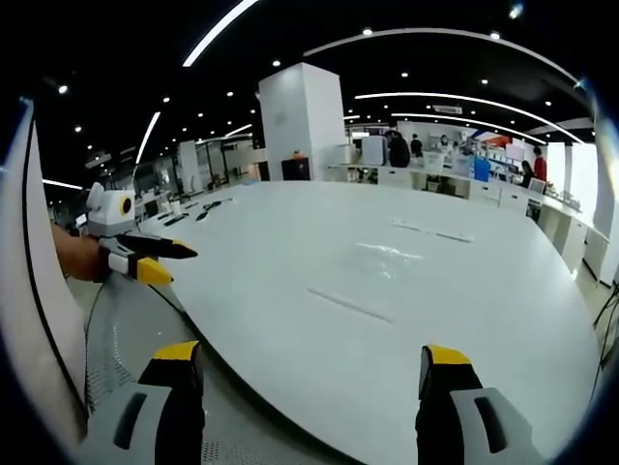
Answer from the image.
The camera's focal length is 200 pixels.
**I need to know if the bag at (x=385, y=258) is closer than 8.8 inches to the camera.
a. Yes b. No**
b. No

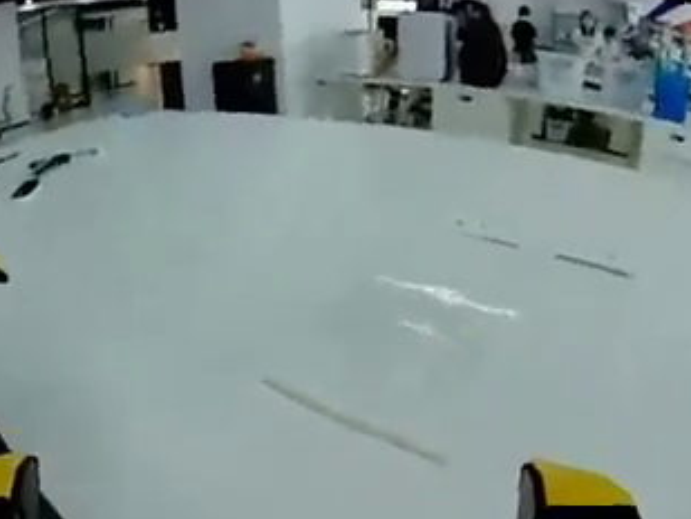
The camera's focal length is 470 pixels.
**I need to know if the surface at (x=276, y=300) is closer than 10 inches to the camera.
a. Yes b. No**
b. No

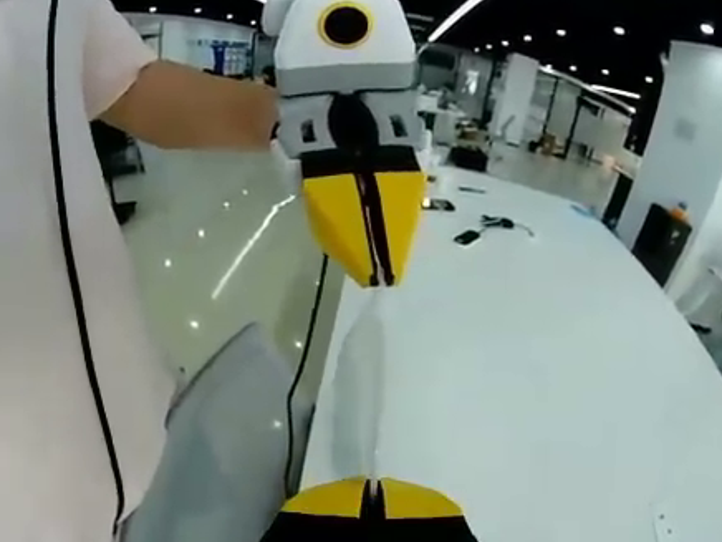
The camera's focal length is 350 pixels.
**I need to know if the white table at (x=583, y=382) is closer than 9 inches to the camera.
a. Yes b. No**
b. No

